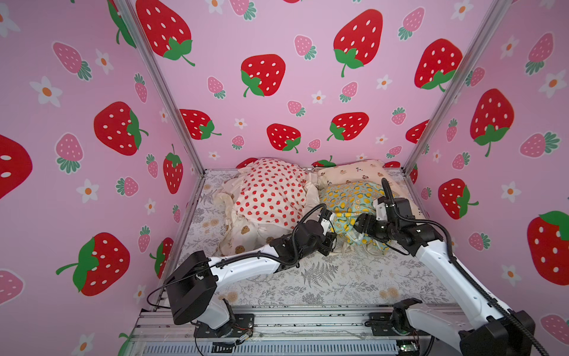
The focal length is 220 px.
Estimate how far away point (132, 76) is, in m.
0.758
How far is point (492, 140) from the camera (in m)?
0.731
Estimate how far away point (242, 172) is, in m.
1.115
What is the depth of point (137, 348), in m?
0.721
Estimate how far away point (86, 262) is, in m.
0.554
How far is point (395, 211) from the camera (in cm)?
62.0
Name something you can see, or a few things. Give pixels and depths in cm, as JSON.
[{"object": "aluminium base rail", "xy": [278, 331], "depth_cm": 75.0}]
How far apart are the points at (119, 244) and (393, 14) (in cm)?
118.1
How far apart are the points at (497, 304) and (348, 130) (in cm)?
86.7
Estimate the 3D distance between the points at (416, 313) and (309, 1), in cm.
101.6
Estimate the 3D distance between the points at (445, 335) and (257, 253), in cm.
49.1
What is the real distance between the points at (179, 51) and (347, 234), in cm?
92.3
